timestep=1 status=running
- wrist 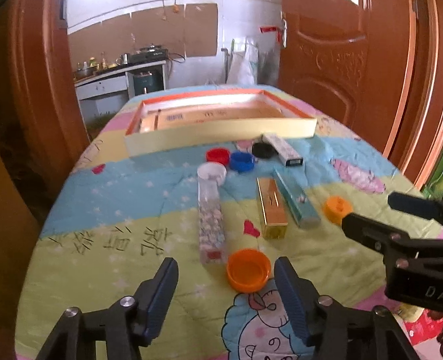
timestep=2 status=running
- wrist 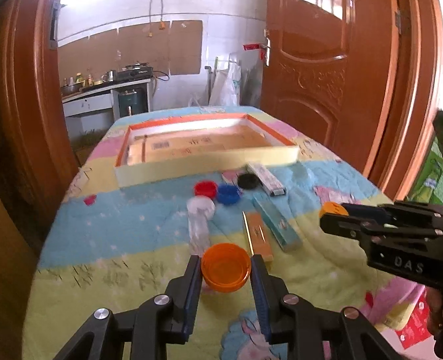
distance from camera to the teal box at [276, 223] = 20.1 cm
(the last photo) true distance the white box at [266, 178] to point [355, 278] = 17.4 cm
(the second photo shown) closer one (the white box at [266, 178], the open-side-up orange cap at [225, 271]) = the open-side-up orange cap
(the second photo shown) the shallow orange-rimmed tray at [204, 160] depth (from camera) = 29.1 cm
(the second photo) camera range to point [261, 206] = 22.8 cm
